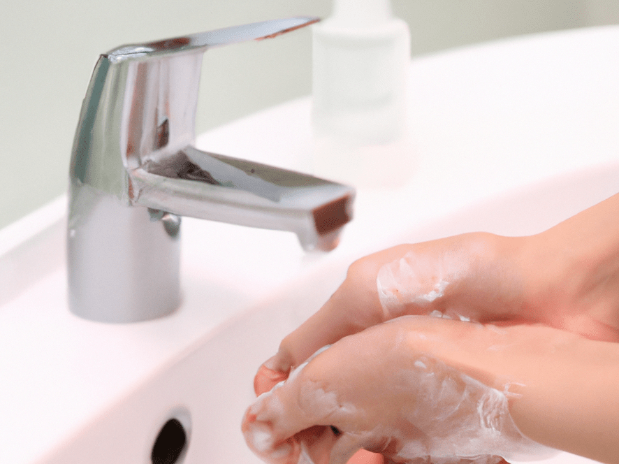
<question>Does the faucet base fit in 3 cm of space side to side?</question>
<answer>No.</answer>
